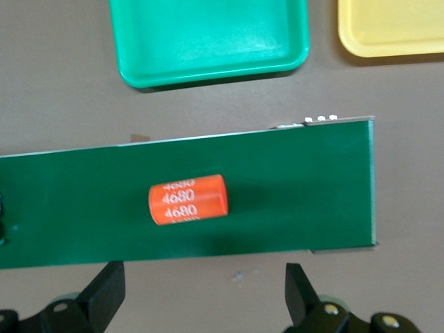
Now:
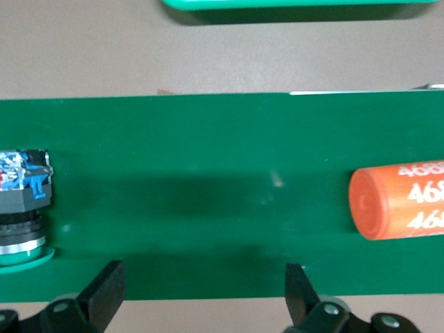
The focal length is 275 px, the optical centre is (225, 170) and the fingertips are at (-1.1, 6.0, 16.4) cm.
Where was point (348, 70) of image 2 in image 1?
[249, 112]
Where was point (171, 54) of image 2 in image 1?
[137, 111]
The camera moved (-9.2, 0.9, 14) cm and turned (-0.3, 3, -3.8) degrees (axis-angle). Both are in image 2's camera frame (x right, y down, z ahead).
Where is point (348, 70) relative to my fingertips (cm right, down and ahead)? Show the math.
In image 1: (249, 112)
Lens distortion: small
With the camera's turn undone = (249, 112) rotated by (0.3, -3, 3.8) degrees = (238, 112)
Shift in x = 238 - 348 = -110 px
Pixels from centre = 238 - 225 = 13 px
Depth = (focal length * move right - pixels from centre * move ahead) / shift = (275 * (-9.2) - 13 * 14) / (-110) = (-2530 - 182) / (-110) = -2712 / (-110) = 24.7 cm
Right of the camera ≈ 11.1 cm
Down from the camera ≈ -9.1 cm
From the fingertips = (right, down, depth) - fingertips = (11.1, -9.1, 24.7) - (-1.1, 6.0, 16.4) = (12.2, -15.1, 8.3) cm
Between the fingers? no
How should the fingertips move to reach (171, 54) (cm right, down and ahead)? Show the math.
In image 1: (137, 111)
Lens distortion: small
With the camera's turn undone = (137, 111) rotated by (0.3, -3, 3.8) degrees = (125, 102)
Shift in y = 102 - 54 = 48 px
Pixels from centre = 102 - 170 = -68 px
Depth = (focal length * move down - pixels from centre * move ahead) / shift = (275 * 0.9 - (-68) * 14) / 48 = (247.5 - (-952)) / 48 = 1199.5 / 48 = 25.0 cm
Right of the camera ≈ -4.9 cm
Down from the camera ≈ -10.7 cm
From the fingertips = (right, down, depth) - fingertips = (-4.9, -10.7, 25.0) - (-1.1, 6.0, 16.4) = (-3.8, -16.7, 8.6) cm
Between the fingers? no
